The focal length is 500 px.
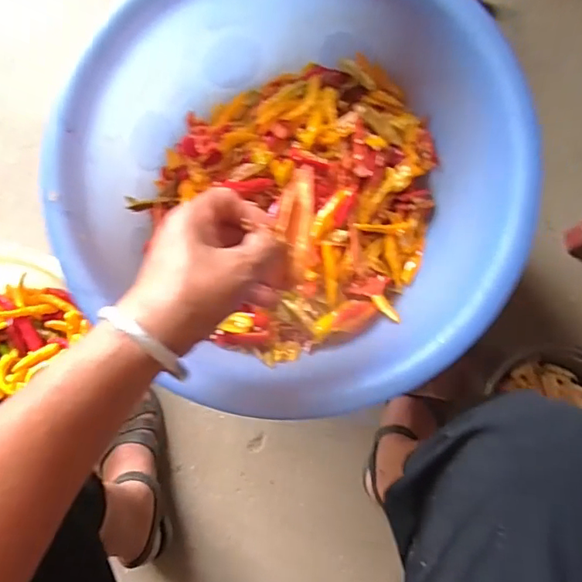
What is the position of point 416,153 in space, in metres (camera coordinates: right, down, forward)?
(0.114, -0.127, 0.461)

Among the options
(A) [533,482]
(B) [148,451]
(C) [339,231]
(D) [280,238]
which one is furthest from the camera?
(B) [148,451]

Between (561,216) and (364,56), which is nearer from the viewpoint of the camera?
(364,56)

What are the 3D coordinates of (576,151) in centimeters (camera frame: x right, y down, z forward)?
(43.7, -21.5, 78.2)

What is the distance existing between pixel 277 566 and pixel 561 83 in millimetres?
866

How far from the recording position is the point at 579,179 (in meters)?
0.778

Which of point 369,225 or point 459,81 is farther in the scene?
point 369,225

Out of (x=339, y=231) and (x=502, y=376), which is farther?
(x=502, y=376)

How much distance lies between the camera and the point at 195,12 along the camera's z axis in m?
0.413

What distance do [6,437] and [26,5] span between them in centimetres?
95.8

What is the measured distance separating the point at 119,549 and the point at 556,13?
1.035m

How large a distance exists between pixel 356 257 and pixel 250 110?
0.587 ft

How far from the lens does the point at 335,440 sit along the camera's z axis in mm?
729

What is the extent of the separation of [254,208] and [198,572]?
60.6cm

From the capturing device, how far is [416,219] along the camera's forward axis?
47.0cm

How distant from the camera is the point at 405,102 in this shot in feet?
1.527

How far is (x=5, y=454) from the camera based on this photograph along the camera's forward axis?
0.239 metres

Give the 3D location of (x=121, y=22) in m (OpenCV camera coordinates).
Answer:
(-0.129, -0.204, 0.371)

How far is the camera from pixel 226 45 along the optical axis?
45.7 centimetres

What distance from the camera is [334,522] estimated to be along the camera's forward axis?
0.721 meters

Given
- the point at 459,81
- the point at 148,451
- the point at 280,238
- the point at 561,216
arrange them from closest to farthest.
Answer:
the point at 280,238 → the point at 459,81 → the point at 148,451 → the point at 561,216

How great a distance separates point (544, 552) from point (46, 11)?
1.091 m

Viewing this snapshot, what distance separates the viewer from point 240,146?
462mm
